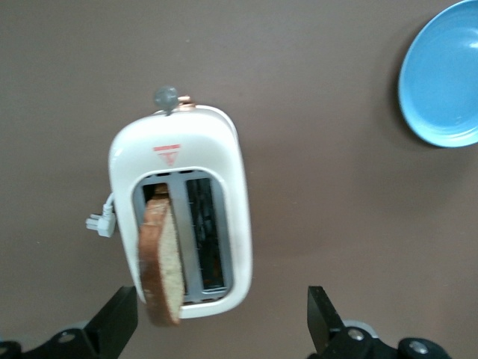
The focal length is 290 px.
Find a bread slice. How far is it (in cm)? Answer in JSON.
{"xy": [158, 247], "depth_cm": 22.6}
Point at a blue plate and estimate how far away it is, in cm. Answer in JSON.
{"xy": [438, 74], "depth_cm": 42.1}
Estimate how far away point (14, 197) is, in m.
0.428
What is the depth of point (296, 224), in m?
0.479
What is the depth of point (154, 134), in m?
0.260
